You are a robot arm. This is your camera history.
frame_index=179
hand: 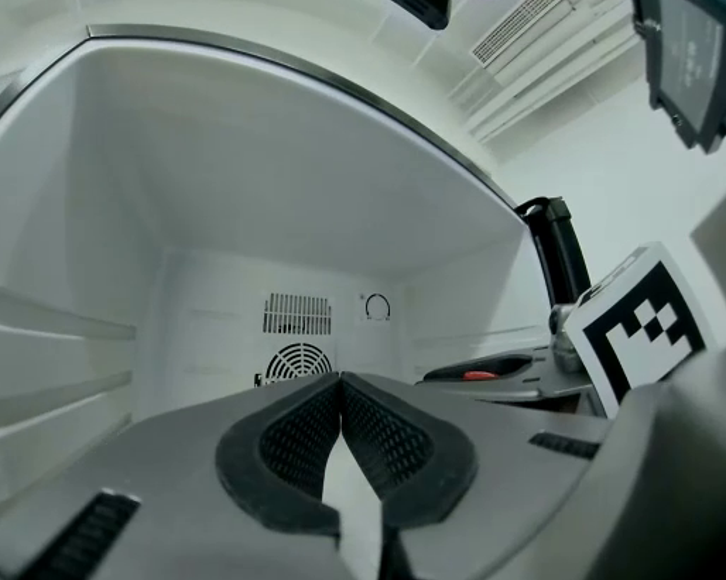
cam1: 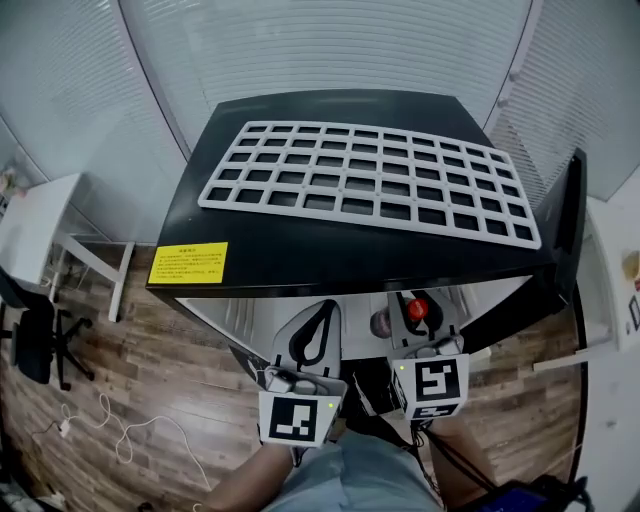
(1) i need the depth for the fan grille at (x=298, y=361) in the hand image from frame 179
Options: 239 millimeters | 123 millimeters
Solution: 239 millimeters
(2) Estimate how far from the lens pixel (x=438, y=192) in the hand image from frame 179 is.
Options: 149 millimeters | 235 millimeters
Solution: 149 millimeters
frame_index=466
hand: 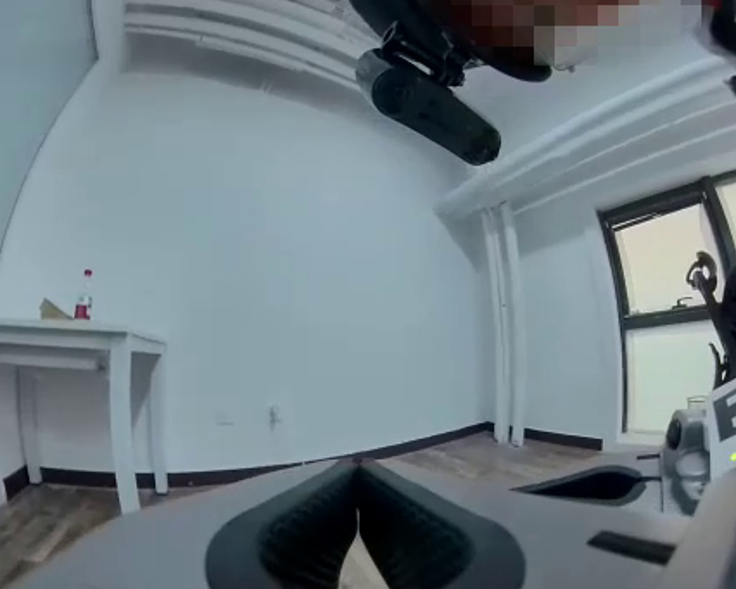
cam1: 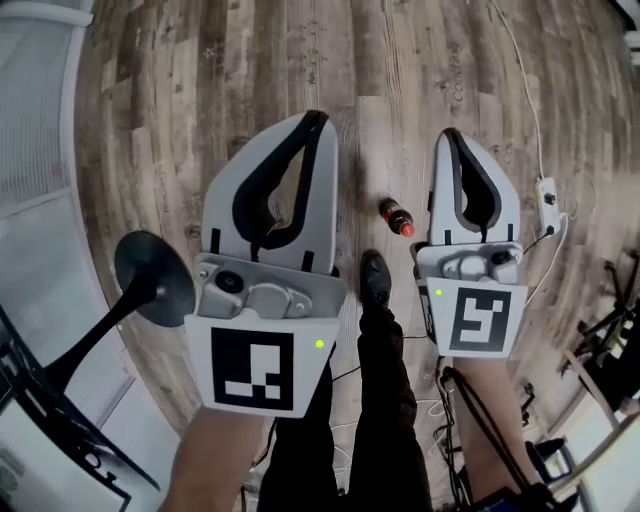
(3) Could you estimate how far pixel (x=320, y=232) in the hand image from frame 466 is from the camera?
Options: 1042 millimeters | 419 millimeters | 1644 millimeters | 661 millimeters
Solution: 1644 millimeters
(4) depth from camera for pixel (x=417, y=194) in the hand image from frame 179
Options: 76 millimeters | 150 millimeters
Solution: 150 millimeters
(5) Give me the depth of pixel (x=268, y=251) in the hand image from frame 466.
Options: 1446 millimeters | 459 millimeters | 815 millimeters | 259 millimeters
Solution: 1446 millimeters
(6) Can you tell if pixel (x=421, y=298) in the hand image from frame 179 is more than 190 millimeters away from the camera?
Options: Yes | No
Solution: Yes
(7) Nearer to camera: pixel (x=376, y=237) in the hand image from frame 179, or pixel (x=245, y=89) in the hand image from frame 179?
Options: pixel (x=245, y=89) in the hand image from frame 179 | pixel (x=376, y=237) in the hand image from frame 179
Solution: pixel (x=245, y=89) in the hand image from frame 179
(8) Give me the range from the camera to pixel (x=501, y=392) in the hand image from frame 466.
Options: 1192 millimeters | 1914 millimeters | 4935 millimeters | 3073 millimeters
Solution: 1914 millimeters
